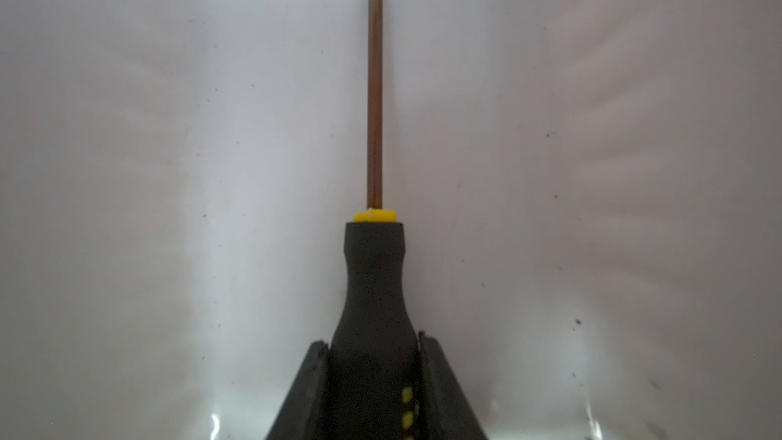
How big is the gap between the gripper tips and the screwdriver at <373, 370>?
1.9 centimeters
